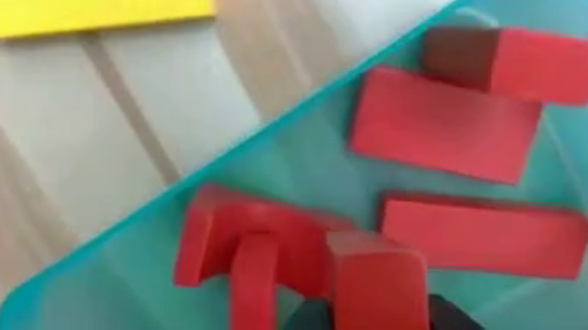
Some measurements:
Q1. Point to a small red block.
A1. x=378, y=327

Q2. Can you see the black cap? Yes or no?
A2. No.

